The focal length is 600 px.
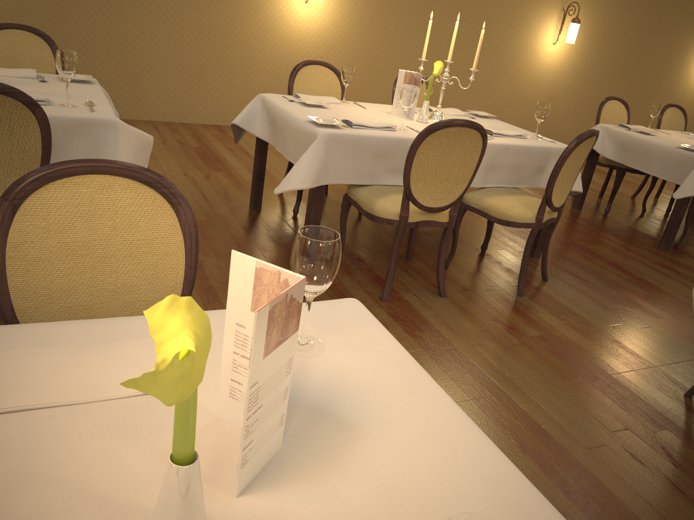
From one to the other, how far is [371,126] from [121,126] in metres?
1.28

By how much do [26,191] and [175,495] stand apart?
0.87 metres

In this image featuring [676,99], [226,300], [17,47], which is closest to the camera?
[226,300]

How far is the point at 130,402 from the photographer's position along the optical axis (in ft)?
2.96

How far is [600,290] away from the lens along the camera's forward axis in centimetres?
367

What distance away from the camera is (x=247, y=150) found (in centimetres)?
539

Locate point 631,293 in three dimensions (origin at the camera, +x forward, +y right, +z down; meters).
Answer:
(3.70, 1.76, 0.21)

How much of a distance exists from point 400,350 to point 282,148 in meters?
2.41

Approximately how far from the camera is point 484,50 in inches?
281

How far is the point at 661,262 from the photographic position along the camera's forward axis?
4355mm

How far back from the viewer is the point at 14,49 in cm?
334

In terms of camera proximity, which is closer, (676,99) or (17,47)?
(17,47)

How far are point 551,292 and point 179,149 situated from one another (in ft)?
10.6

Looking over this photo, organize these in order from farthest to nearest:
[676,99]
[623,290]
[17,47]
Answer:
[676,99] > [623,290] > [17,47]

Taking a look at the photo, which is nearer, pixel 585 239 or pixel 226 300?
pixel 226 300

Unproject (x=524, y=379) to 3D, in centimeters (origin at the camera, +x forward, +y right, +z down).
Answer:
(258, 76, 51)

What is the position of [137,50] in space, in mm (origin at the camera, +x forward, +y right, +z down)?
(5542, -1934, -1934)

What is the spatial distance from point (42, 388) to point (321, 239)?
0.50 meters

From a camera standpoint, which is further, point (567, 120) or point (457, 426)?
point (567, 120)

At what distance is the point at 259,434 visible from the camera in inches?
30.6

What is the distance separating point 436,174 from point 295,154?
0.80 m

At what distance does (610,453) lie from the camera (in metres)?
2.21

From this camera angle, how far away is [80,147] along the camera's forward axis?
2487 mm
